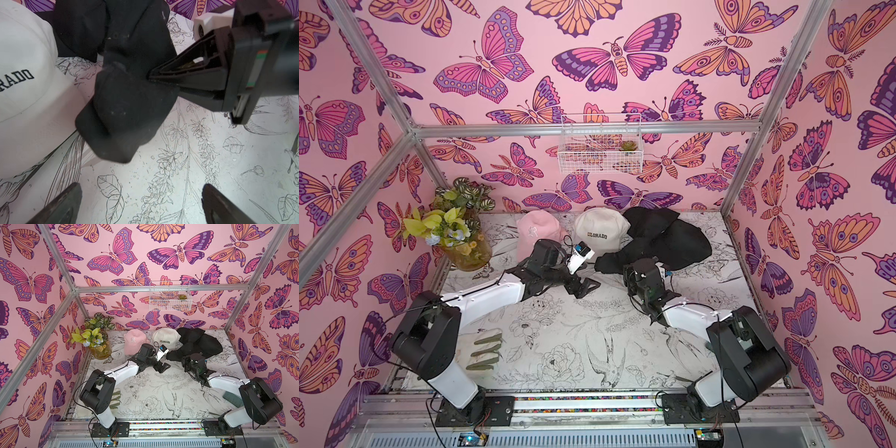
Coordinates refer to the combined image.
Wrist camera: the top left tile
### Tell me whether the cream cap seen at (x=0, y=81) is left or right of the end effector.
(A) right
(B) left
B

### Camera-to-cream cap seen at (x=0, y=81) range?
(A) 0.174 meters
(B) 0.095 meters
A

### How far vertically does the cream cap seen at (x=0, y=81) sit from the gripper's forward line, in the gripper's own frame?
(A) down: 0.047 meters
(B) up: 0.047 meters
B

